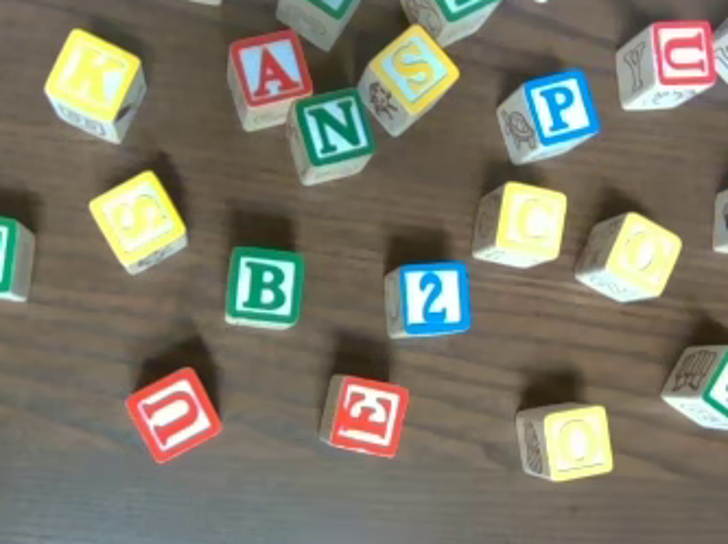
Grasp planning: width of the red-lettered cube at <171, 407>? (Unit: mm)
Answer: 31 millimeters.
